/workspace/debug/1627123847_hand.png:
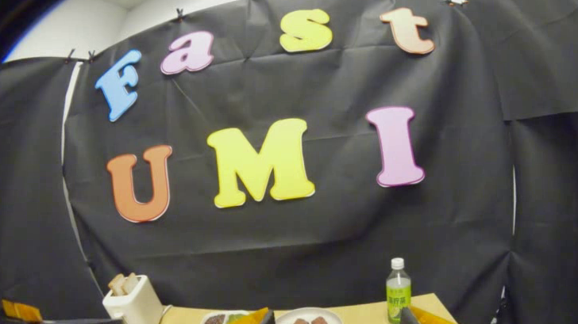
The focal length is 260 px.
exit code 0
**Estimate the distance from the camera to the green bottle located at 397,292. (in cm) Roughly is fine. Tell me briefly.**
Depth: 46 cm.

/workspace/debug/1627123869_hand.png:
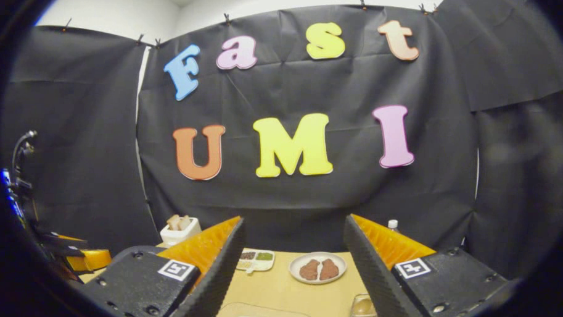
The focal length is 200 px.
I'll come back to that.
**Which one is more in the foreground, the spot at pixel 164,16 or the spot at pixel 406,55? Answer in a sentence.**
The spot at pixel 406,55 is closest.

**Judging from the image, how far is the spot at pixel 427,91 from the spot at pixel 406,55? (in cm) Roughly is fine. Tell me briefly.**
About 25 cm.

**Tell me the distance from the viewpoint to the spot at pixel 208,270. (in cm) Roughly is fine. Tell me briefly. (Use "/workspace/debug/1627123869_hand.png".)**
Close to 8 cm.

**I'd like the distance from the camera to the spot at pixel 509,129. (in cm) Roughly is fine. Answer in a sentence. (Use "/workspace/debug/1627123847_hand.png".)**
The camera is 70 cm from the spot at pixel 509,129.

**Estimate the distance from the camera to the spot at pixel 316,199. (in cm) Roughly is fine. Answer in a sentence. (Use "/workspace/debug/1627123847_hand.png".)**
That's 82 cm.

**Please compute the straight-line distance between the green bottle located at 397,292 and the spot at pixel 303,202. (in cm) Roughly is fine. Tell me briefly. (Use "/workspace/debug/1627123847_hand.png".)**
About 45 cm.

